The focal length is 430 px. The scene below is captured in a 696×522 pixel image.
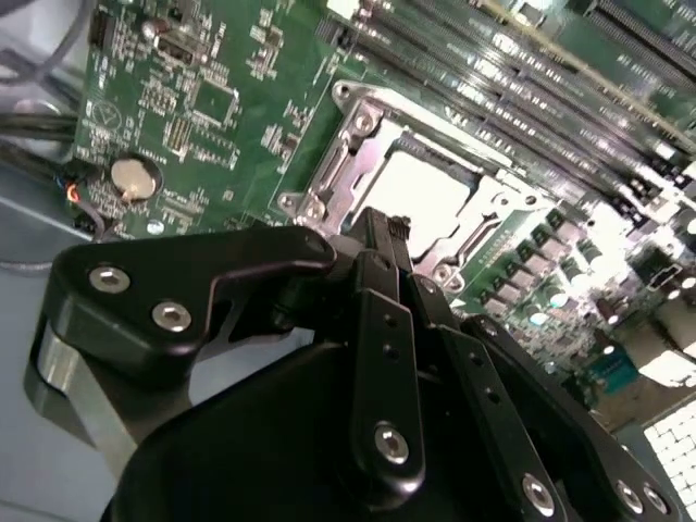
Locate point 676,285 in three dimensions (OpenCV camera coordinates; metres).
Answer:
(0.154, 0.012, 0.199)

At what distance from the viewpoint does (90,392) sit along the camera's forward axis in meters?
0.068

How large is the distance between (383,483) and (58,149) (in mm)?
228

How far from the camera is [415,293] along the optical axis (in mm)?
119

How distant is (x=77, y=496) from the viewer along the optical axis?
0.135 metres

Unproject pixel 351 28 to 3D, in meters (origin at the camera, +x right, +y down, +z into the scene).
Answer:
(0.002, -0.081, 0.151)

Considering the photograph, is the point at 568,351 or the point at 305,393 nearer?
the point at 305,393

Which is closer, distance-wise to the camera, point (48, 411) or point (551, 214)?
point (48, 411)

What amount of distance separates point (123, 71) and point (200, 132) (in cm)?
3.7

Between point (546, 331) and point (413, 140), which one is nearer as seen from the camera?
point (413, 140)

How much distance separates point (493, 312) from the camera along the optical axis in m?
0.222

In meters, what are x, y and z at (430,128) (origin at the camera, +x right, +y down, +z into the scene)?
(0.034, -0.053, 0.175)

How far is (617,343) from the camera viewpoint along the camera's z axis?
22.5 centimetres

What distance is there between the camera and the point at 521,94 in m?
0.164

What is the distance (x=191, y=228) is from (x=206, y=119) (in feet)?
0.188

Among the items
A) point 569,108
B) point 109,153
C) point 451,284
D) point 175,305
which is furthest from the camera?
point 451,284

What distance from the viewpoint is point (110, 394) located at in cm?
6.6

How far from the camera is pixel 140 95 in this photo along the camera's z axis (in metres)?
0.177

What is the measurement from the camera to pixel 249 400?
6.8 centimetres

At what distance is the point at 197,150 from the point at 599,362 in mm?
242

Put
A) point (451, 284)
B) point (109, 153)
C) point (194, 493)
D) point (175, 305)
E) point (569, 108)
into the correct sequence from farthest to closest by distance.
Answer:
1. point (451, 284)
2. point (109, 153)
3. point (569, 108)
4. point (175, 305)
5. point (194, 493)

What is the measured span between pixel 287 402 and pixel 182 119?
151 millimetres

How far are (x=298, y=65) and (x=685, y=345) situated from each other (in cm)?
21.3
